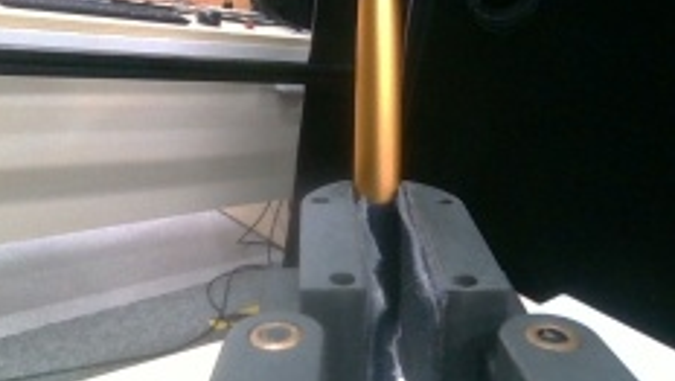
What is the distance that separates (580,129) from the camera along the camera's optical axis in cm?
128.0

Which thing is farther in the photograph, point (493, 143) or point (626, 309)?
point (493, 143)

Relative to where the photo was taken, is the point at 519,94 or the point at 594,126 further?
the point at 519,94

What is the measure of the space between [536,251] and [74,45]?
3.342 ft

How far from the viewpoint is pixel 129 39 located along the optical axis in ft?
4.170

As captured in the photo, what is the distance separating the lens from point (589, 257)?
1.287 metres

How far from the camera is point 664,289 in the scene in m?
1.182

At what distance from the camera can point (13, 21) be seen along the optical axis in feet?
3.892

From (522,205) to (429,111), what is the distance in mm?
327

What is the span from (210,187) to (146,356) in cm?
48.5

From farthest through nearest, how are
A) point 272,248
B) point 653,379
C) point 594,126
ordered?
point 272,248 → point 594,126 → point 653,379

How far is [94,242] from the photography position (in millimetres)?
1890

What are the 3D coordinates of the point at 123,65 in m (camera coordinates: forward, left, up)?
(0.992, 0.340, 0.198)

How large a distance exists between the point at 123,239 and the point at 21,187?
59.3 centimetres

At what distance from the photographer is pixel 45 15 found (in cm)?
124.3

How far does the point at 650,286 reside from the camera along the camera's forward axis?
3.944 feet

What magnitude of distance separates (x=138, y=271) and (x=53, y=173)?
0.517 meters

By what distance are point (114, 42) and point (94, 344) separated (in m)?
0.738

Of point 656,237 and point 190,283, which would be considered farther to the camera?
point 190,283

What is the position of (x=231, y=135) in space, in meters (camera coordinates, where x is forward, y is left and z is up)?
(1.728, 0.293, 0.151)

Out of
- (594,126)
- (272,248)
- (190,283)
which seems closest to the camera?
(594,126)

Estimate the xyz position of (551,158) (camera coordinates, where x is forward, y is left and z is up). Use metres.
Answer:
(1.331, -0.444, 0.066)

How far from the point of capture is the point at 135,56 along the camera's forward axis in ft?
3.289
